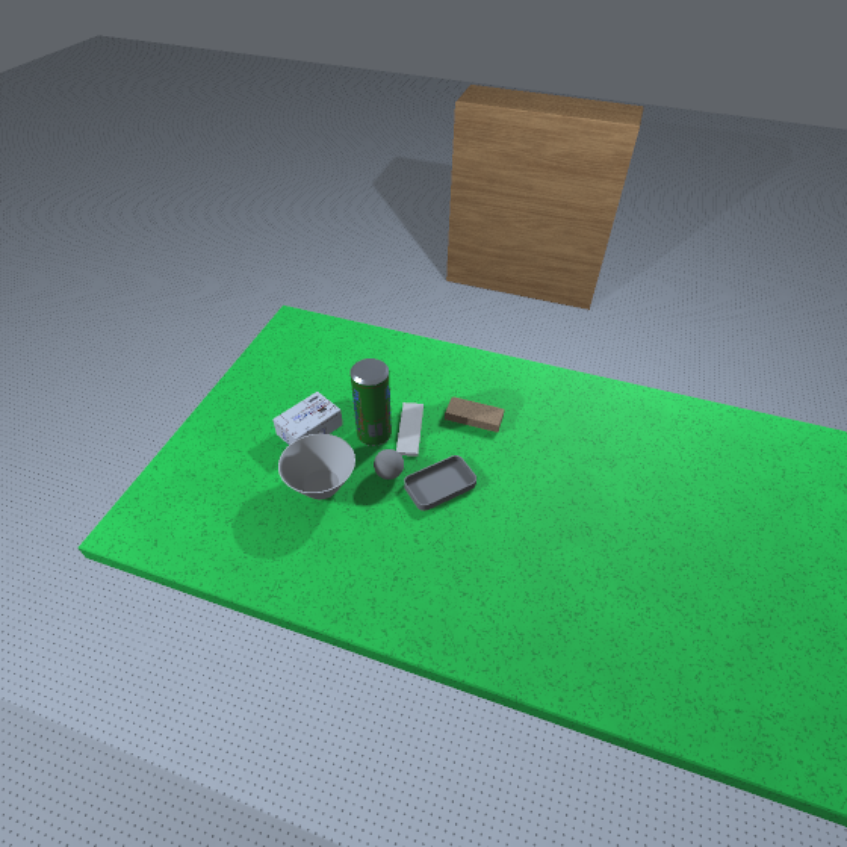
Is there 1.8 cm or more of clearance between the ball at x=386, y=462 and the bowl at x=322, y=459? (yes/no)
yes
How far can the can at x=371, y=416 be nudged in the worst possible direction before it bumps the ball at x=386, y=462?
roughly 3.2 cm
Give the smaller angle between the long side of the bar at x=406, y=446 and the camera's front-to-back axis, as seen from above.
roughly 4°
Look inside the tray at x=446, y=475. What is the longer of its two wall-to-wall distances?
roughly 9.1 cm
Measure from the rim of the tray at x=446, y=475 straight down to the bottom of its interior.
roughly 1.1 cm
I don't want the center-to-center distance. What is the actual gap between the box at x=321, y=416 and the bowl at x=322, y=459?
roughly 2.2 cm
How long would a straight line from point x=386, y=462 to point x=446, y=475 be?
roughly 9.4 cm
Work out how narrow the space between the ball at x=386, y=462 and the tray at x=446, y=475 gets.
roughly 0.9 cm
